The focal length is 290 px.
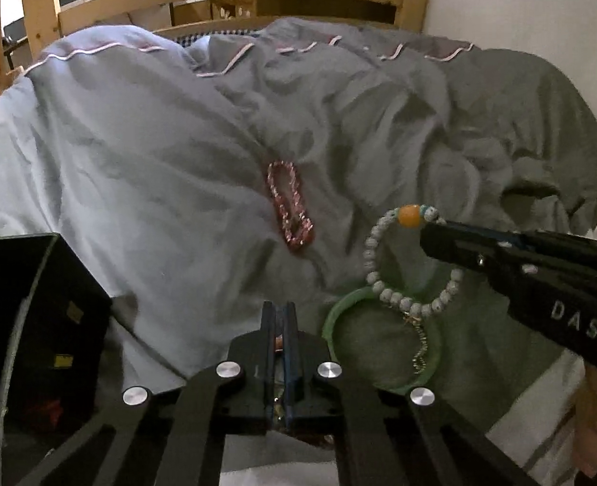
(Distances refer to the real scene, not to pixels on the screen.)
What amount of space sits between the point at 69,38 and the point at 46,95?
17.6 centimetres

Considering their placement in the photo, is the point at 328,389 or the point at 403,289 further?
the point at 403,289

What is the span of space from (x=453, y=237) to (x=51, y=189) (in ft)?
0.998

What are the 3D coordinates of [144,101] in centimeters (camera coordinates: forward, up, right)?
(22.9, 13.5, -14.4)

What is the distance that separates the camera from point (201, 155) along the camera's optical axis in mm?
210

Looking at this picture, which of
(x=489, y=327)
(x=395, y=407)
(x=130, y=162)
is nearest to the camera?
(x=395, y=407)

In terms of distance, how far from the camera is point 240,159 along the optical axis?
22.6 cm

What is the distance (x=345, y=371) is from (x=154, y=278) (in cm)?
12.9

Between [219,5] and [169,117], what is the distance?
1648 millimetres

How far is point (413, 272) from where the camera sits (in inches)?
7.44

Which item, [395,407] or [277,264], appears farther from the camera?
[277,264]

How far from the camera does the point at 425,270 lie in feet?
0.603

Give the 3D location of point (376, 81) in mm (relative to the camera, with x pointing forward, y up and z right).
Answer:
(227, 142, 71)

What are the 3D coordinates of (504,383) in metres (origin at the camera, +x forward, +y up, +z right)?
(0.142, -0.091, 0.136)

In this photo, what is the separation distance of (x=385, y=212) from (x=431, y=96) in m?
0.254

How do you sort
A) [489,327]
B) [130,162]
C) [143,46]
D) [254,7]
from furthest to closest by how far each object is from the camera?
[254,7] → [143,46] → [130,162] → [489,327]

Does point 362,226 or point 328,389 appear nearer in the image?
point 328,389

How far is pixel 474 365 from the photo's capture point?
0.498 ft

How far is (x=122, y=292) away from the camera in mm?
151

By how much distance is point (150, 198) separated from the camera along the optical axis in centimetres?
18.5

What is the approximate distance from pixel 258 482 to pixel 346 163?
0.703ft

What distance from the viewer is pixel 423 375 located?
152 mm

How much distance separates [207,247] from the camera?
0.575 ft
